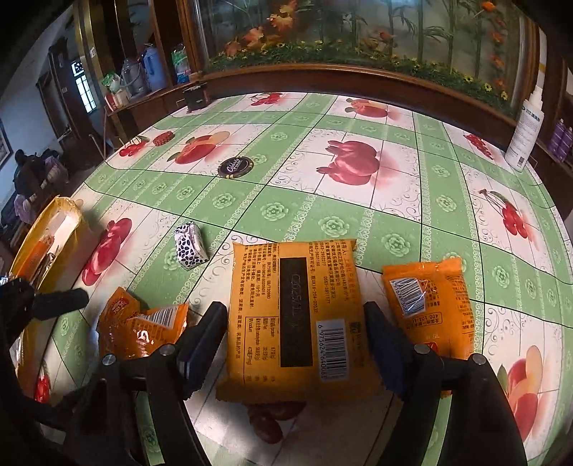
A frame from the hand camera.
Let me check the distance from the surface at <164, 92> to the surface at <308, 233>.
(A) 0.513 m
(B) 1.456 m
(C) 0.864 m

B

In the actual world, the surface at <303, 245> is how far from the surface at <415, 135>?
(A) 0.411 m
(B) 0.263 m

B

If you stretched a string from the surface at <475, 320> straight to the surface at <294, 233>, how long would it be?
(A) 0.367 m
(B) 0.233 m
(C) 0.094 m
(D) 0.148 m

D

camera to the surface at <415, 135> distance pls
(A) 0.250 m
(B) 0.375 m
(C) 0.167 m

A

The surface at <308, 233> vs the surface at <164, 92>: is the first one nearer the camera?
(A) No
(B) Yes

B

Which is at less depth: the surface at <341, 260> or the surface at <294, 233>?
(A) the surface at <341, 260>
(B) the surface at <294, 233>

A

